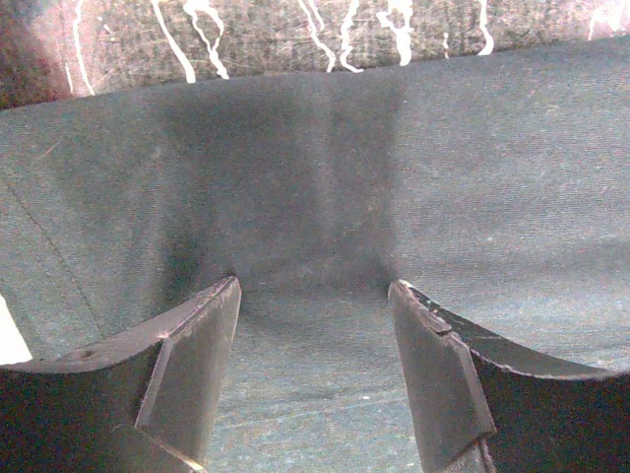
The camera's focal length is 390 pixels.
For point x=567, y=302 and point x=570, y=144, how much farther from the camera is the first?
2.3 centimeters.
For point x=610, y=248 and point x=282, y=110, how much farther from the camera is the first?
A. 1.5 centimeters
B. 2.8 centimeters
B.
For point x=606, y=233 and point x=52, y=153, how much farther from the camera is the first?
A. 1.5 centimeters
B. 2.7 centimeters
B.
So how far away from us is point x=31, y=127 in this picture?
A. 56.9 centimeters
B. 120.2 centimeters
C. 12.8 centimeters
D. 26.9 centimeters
C.
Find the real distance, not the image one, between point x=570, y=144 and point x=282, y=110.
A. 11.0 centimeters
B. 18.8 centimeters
A.
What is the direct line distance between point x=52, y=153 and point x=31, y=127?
1.0 centimeters.
